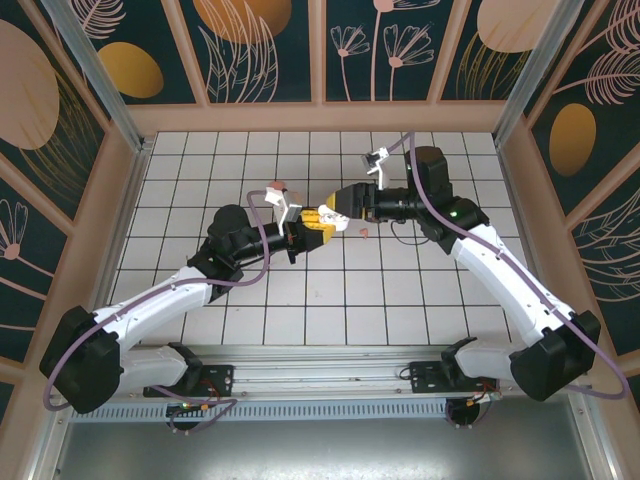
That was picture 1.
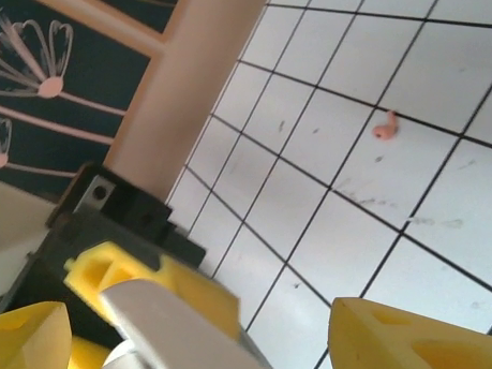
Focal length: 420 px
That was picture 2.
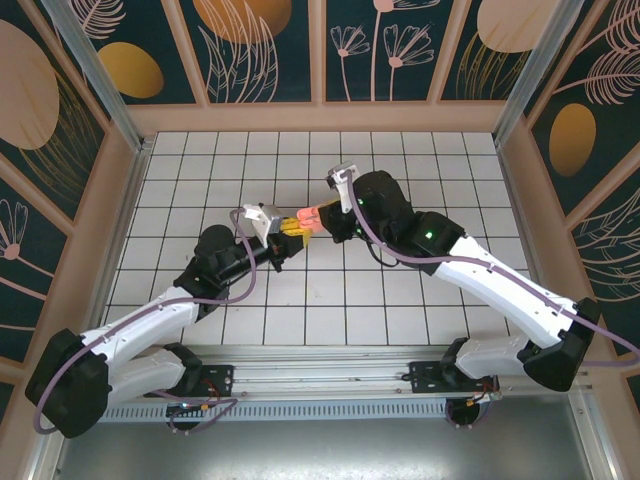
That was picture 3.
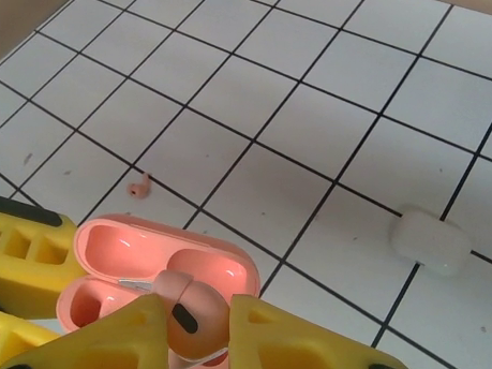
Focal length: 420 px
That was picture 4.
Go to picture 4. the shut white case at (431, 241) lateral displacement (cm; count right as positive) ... 20.8
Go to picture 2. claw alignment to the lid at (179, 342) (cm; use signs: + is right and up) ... -0.4, 0.0
